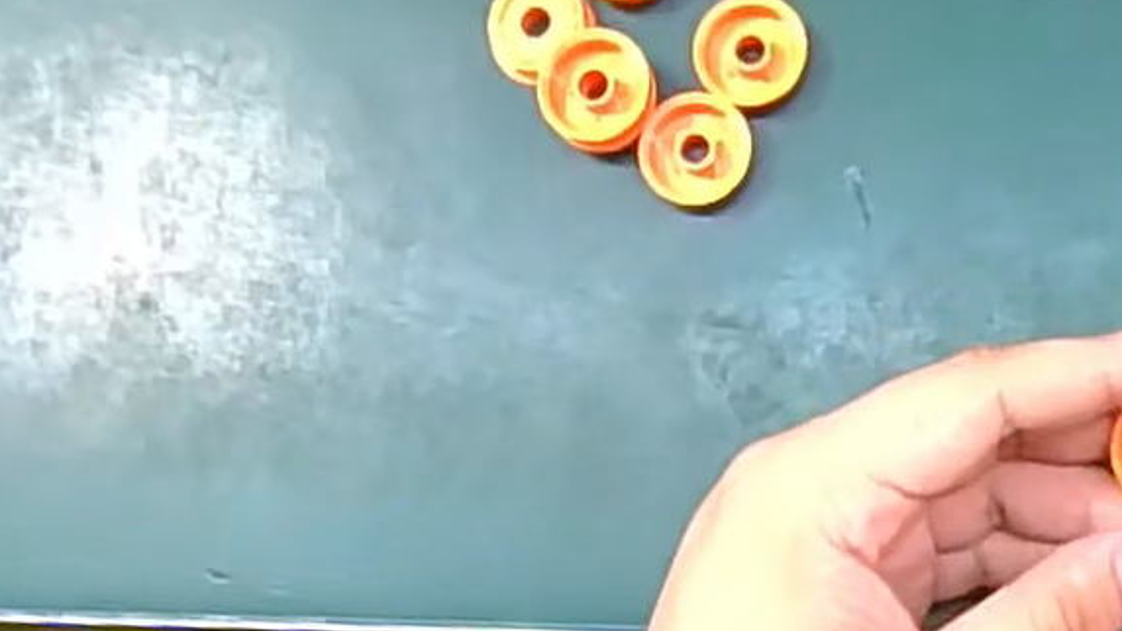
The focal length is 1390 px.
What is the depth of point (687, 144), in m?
0.32
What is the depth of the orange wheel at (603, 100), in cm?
32.6
